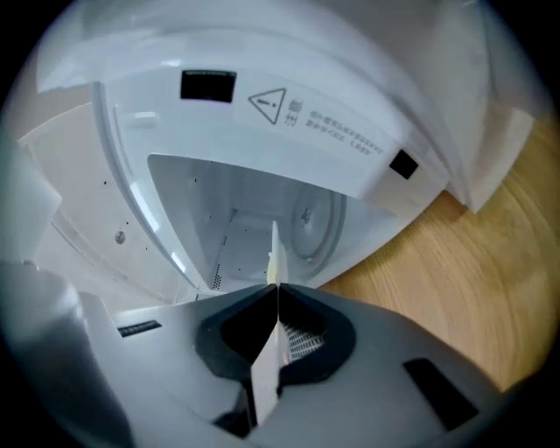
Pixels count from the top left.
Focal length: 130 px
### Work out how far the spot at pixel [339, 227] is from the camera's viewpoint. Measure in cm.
Approx. 15.7 cm

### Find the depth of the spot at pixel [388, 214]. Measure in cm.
Approx. 9.7 cm

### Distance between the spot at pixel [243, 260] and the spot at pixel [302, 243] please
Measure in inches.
Approx. 6.1 in

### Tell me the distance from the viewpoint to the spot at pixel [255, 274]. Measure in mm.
Approx. 303 mm

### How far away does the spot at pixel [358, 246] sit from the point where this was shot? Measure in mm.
Approx. 133 mm

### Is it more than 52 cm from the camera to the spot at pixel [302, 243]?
No

